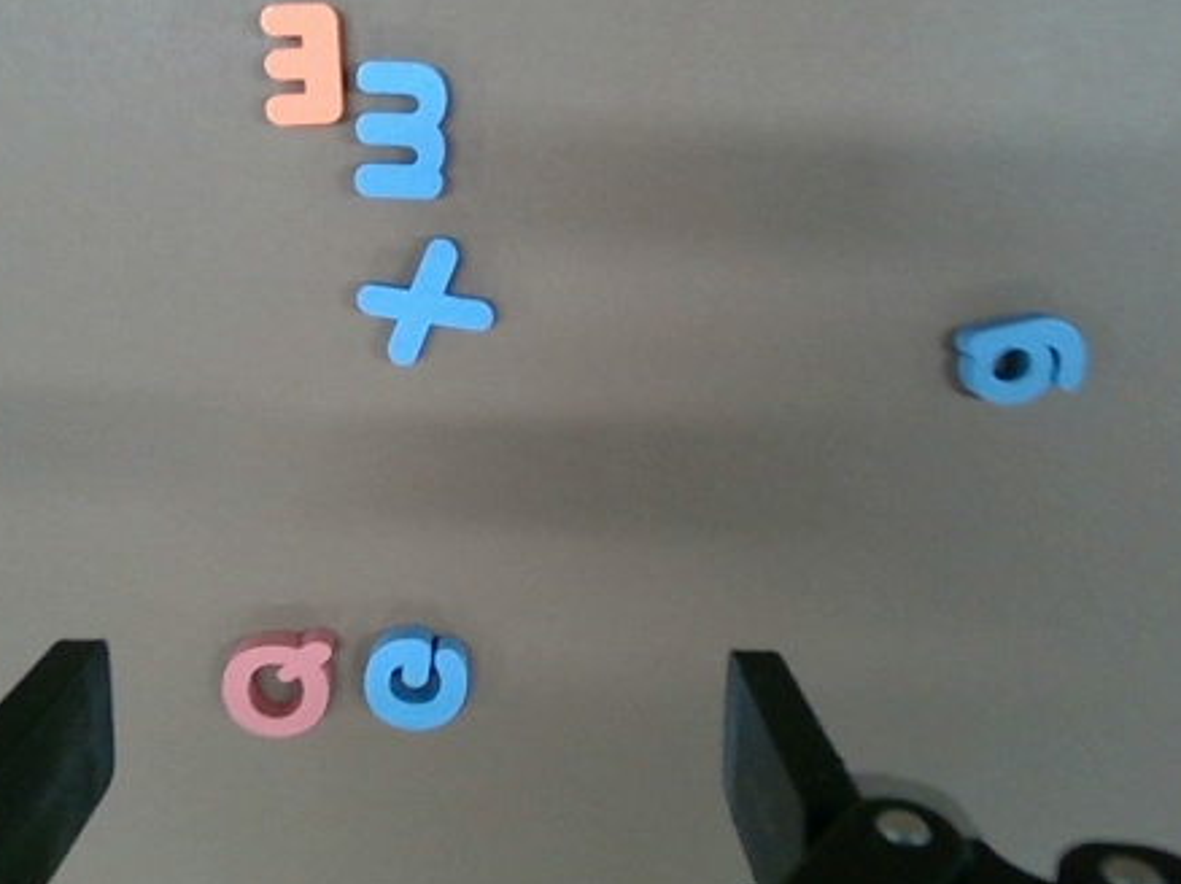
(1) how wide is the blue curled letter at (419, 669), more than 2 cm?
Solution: Yes.
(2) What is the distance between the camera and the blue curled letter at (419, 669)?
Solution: 32.1 cm.
